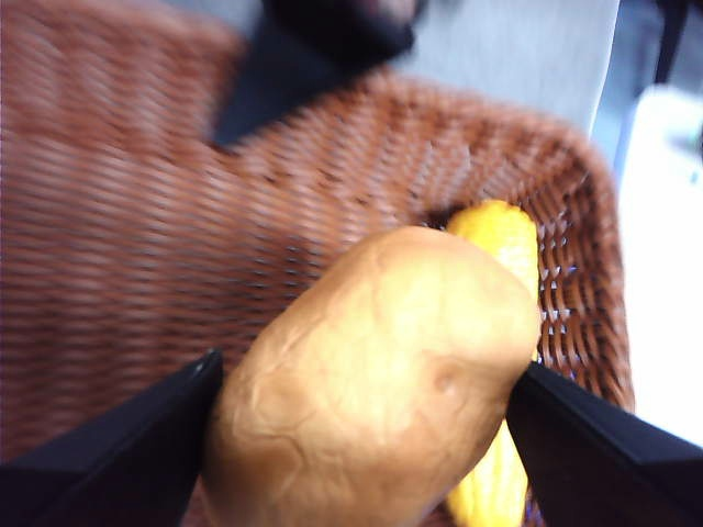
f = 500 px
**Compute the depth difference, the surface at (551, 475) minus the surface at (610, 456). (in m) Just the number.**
0.020

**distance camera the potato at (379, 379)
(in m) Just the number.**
0.098

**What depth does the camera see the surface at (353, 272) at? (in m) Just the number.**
0.117

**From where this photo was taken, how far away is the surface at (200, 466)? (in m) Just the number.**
0.120

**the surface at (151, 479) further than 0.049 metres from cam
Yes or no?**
yes

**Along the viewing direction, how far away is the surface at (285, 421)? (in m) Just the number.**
0.099

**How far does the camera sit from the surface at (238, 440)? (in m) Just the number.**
0.102

